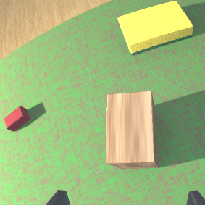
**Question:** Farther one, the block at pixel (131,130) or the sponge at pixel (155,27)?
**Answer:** The sponge

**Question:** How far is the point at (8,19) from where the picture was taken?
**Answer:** 218.2 centimeters

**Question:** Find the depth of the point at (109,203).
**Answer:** 26.1 centimeters

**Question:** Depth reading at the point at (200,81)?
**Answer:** 28.7 centimeters

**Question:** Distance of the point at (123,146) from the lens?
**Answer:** 21.0 centimeters

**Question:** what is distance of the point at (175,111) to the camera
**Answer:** 28.1 centimeters

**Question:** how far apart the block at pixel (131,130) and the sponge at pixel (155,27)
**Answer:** 18.7 centimeters

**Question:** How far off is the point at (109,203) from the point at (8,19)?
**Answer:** 248.6 centimeters

